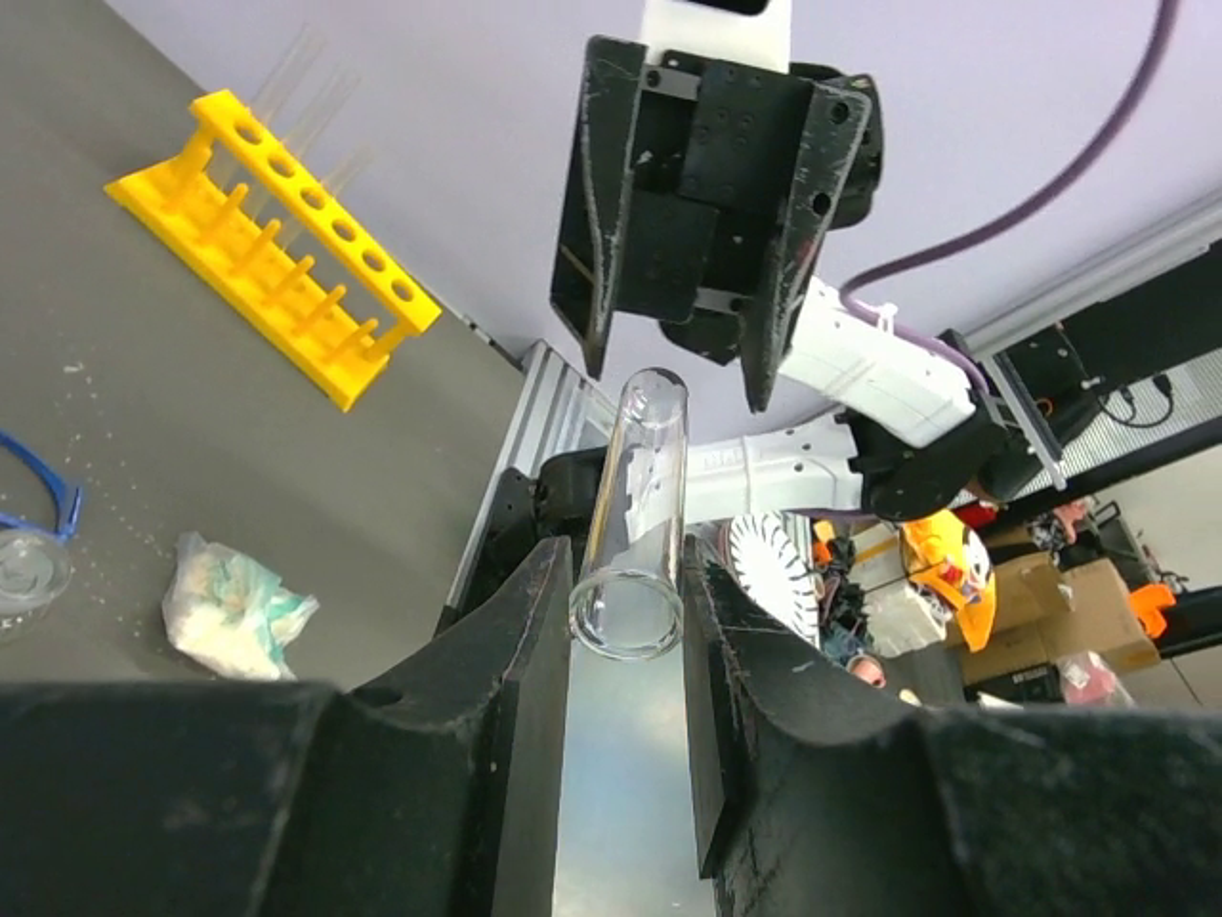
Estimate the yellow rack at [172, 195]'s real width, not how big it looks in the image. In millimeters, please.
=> 115 mm
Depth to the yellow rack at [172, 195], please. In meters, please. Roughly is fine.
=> 0.58 m
